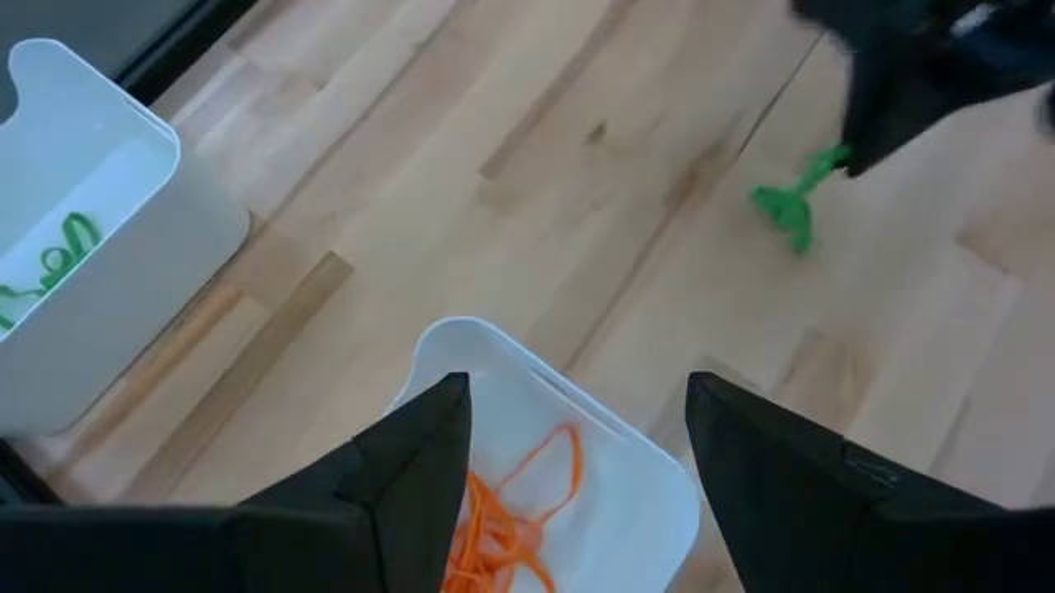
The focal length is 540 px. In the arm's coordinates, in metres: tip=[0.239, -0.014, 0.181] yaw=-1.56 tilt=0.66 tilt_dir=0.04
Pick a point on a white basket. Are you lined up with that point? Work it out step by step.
White basket: at (93, 162)
Where the gripper would land, going straight down: (560, 444)
Error right in the image ≈ -0.313 m
Error up in the image ≈ 0.185 m
Image right, in the arm's axes = (cos(yaw), sin(yaw)) = (cos(-1.56), sin(-1.56)) = (0.011, -1.000)
Image up, in the arm's axes = (-sin(yaw), cos(yaw)) = (1.000, 0.011)
Move = error right · image right + error up · image up = -0.313 · (0.011, -1.000) + 0.185 · (1.000, 0.011) = (0.182, 0.315) m
Target = tip + move = (0.239, -0.014) + (0.182, 0.315) = (0.421, 0.301) m
Distance to move = √(0.182² + 0.315²) = 0.364 m
Lined up (within 0.02 m)? 0.364 ≥ 0.02, so no
